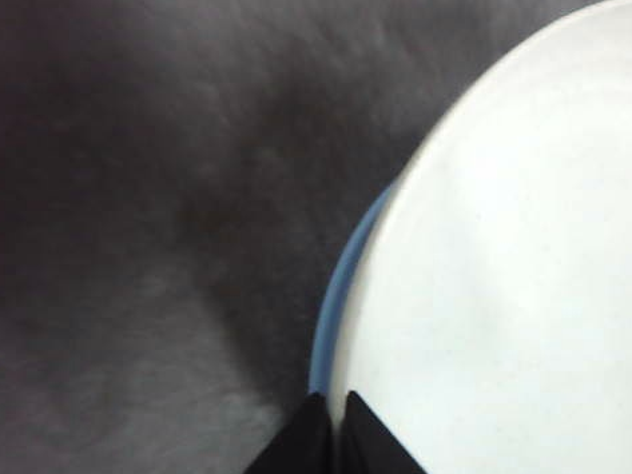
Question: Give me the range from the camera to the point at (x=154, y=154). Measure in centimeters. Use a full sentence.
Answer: Seen from the camera, the point at (x=154, y=154) lies at a depth of 20.6 cm.

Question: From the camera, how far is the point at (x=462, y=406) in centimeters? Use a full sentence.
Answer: Seen from the camera, the point at (x=462, y=406) lies at a depth of 12.8 cm.

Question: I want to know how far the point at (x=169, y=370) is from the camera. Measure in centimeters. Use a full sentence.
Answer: The distance between the lens and the point at (x=169, y=370) is 19.5 cm.

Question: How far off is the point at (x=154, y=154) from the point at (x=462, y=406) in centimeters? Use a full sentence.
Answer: The point at (x=462, y=406) and the point at (x=154, y=154) are 13.3 cm apart.

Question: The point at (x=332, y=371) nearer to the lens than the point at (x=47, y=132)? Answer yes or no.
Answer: yes

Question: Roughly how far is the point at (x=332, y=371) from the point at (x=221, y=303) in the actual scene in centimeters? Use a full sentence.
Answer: Going straight from the point at (x=332, y=371) to the point at (x=221, y=303) covers 11.3 cm.

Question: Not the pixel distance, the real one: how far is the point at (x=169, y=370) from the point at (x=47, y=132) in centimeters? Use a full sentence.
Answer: Between the point at (x=169, y=370) and the point at (x=47, y=132), the distance is 8.4 cm.

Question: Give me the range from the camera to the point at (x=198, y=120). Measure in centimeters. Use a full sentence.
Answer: The point at (x=198, y=120) appears at a camera distance of 21.4 cm.

